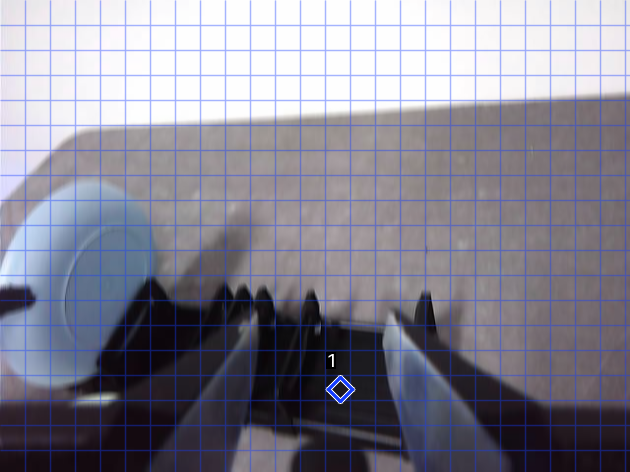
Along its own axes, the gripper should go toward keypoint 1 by 18mm to the right and 218mm down.
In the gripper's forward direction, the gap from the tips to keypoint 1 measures 226mm.
